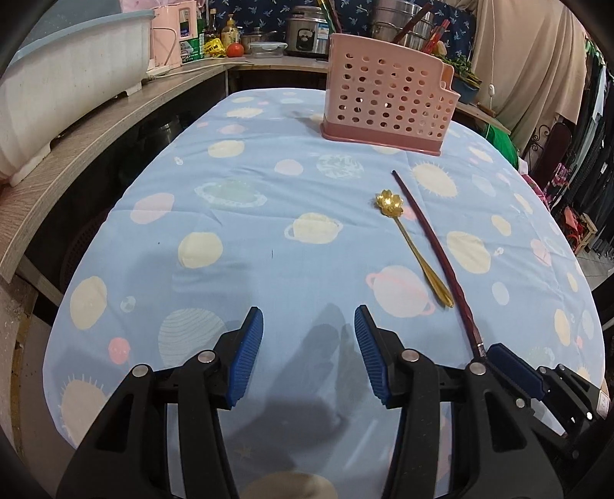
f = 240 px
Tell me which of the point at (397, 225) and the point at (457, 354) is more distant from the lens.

That's the point at (397, 225).

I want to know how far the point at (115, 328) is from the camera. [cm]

Roughly 11.4cm from the viewpoint.

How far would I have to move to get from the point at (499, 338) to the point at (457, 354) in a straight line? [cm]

It's about 5.0cm.

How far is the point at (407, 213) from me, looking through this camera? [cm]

Around 20.5cm.

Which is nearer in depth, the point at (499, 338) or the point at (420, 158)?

The point at (499, 338) is closer to the camera.

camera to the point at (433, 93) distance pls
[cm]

Around 22.3cm.

